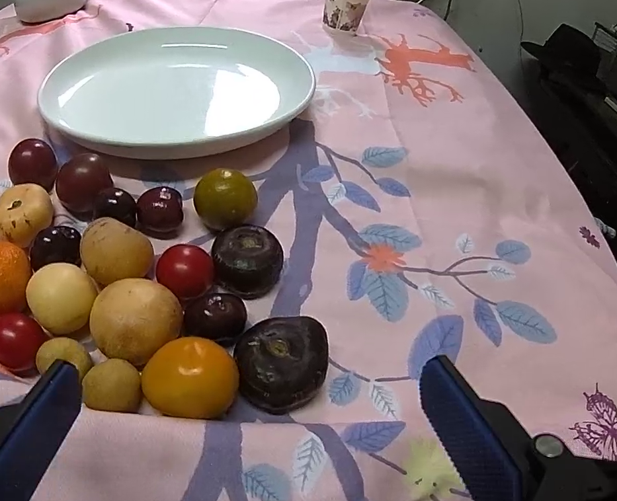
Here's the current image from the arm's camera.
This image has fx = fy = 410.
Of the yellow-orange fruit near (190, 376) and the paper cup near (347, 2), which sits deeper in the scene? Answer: paper cup
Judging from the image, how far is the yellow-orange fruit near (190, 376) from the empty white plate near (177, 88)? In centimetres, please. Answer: 30.4
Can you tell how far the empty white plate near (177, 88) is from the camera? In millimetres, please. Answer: 362
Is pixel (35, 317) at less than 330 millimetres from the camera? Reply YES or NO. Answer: YES
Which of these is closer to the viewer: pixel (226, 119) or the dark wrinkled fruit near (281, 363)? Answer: dark wrinkled fruit near (281, 363)
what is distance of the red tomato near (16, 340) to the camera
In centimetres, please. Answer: 15.5
